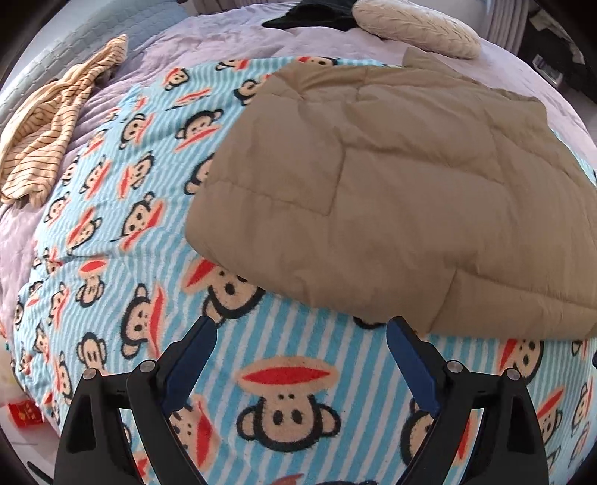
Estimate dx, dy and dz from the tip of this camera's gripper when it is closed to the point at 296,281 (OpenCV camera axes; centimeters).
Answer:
(-0.2, -1.8, 1.7)

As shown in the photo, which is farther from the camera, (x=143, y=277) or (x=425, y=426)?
(x=143, y=277)

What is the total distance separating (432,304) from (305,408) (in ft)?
0.382

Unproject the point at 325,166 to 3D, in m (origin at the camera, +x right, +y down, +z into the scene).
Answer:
(0.018, -0.064, 0.158)

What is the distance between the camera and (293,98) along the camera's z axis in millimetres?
188

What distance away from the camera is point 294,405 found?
0.146 m

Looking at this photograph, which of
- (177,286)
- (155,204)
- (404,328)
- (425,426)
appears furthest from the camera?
(155,204)

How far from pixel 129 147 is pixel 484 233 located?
0.464 metres

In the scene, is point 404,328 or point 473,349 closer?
point 404,328

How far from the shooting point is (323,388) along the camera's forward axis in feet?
0.493

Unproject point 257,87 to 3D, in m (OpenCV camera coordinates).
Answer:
(-0.065, -0.249, 0.271)

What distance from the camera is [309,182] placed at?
15.5 centimetres

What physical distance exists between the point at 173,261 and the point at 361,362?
186 millimetres

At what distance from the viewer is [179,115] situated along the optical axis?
27.3 cm

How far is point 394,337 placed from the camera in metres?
0.097

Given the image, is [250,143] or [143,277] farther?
[143,277]

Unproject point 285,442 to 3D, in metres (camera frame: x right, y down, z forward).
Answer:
(-0.012, 0.142, 0.132)

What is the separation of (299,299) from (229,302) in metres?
0.069

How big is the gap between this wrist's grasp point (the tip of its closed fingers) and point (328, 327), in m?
0.048

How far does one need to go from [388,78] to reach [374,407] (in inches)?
12.74

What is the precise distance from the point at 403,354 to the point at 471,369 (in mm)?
115

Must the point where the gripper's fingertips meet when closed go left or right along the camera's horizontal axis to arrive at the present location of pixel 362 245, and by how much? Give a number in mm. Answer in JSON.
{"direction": "right", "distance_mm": 37}

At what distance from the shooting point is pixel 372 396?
14.2 cm

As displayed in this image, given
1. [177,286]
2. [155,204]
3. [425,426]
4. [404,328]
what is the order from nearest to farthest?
[404,328]
[425,426]
[177,286]
[155,204]

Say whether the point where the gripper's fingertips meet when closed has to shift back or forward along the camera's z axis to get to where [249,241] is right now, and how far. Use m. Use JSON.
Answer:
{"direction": "forward", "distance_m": 0.025}

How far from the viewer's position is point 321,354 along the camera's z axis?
0.161 meters

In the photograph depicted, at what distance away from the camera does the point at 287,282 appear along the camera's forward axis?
0.150m
